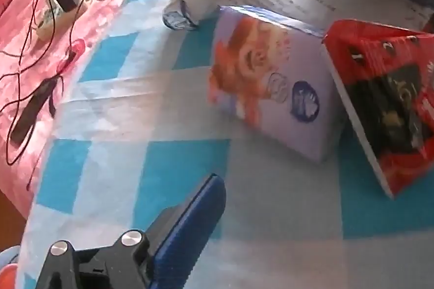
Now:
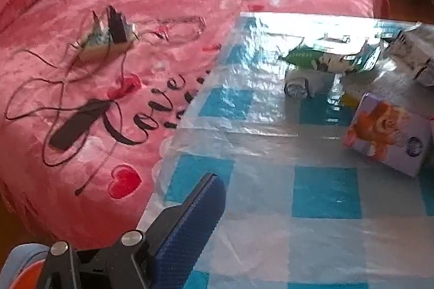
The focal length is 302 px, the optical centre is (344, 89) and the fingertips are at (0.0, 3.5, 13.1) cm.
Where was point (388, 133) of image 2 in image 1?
[257, 77]
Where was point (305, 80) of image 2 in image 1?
[181, 2]
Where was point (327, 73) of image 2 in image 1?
out of view
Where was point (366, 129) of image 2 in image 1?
[226, 73]
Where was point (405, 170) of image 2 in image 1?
[300, 148]
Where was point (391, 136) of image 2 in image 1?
[263, 82]
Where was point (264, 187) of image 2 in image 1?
[110, 181]
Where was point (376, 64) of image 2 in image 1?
out of view
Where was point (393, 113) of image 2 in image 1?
[260, 37]
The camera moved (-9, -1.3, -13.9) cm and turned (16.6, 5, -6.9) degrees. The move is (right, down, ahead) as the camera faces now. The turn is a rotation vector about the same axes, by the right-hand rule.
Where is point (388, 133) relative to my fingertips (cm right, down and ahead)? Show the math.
In image 1: (257, 77)
Lens distortion: small
Without the rotation = (257, 77) rotated by (-16.6, -5, 6.9) degrees = (222, 154)
Shift in x = 222 - 388 = -166 px
Pixels from centre = 222 - 344 = -122 px
Depth = (focal length · move right - pixels from centre · move ahead) / shift = (302 · (-9) - (-122) · (-13.9)) / (-166) = (-2718 - 1695.8) / (-166) = -4413.8 / (-166) = 26.6 cm
Right of the camera = (x - centre x) · depth / focal length = (388 - 344) · 26.6 / 302 = 3.9 cm
Down from the camera = (y - centre y) · depth / focal length = (133 - 89) · 26.6 / 302 = 3.9 cm
From the fingertips = (right, down, depth) - fingertips = (3.9, 3.9, 26.6) - (0.0, 3.5, 13.1) = (3.9, 0.4, 13.5) cm
Is that point where the fingertips would close? no
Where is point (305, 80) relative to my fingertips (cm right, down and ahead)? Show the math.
In image 1: (181, 2)
Lens distortion: too large to triangulate
Estimated depth ≈ 34.0 cm
Right of the camera = (x - centre x) · depth / focal length = (305 - 344) · 34.0 / 302 = -4.4 cm
Down from the camera = (y - centre y) · depth / focal length = (80 - 89) · 34.0 / 302 = -1.0 cm
From the fingertips = (right, down, depth) - fingertips = (-4.4, -1.0, 34.0) - (0.0, 3.5, 13.1) = (-4.4, -4.5, 20.9) cm
Is that point where the fingertips would close? no
